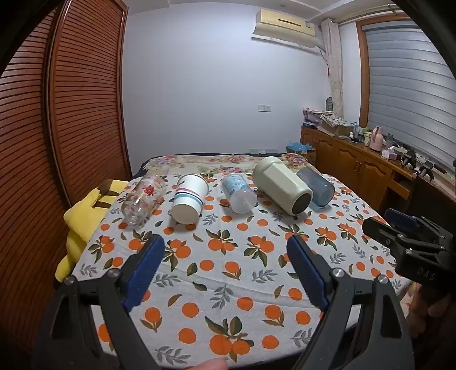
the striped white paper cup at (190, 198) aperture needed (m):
0.057
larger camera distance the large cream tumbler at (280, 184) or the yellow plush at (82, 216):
yellow plush
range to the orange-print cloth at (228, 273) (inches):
8.9
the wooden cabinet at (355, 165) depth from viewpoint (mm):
1323
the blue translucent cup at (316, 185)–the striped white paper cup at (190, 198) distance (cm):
28.2
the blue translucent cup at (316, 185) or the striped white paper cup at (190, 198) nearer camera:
striped white paper cup
